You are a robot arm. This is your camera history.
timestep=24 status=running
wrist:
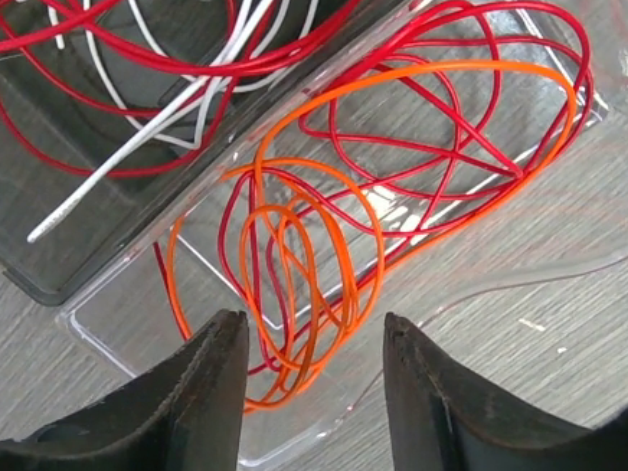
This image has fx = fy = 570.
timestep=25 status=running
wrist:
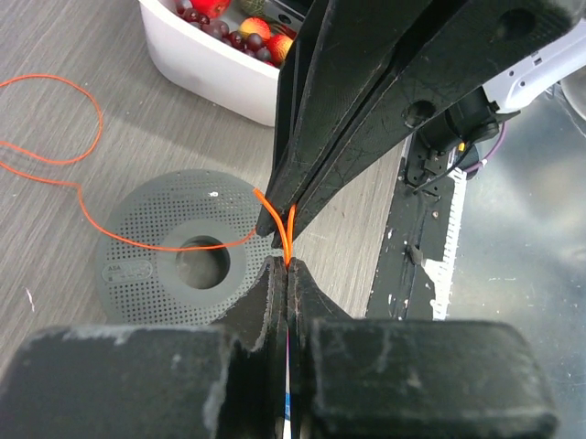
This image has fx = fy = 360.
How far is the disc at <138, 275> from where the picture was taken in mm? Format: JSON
{"answer_mm": 342}

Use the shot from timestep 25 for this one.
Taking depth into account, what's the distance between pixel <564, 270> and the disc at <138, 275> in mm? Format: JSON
{"answer_mm": 702}

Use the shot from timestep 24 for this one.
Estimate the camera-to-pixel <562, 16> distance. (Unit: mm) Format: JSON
{"answer_mm": 165}

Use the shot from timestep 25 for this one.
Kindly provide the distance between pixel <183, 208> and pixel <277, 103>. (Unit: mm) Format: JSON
{"answer_mm": 238}

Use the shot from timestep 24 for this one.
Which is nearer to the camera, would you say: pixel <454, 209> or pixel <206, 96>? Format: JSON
{"answer": "pixel <206, 96>"}

